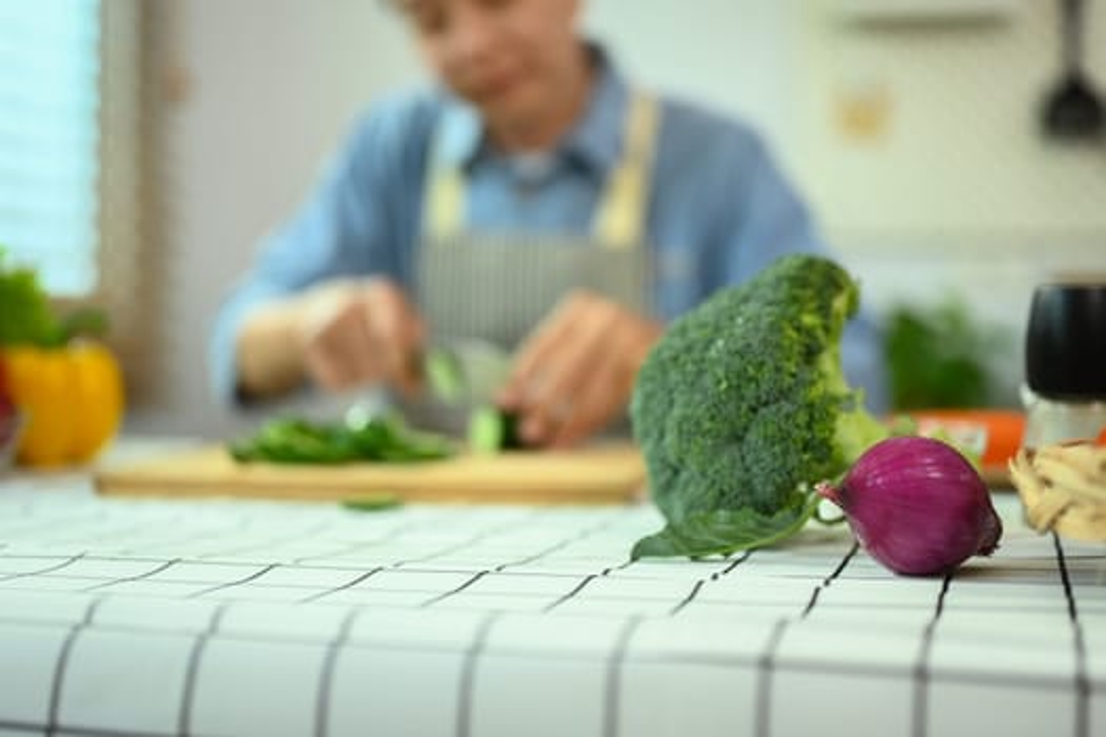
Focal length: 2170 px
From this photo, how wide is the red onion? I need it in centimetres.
6
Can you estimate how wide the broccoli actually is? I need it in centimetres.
11
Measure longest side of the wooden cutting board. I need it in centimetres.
34
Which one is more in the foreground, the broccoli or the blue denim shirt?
broccoli
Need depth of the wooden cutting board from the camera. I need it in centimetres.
136
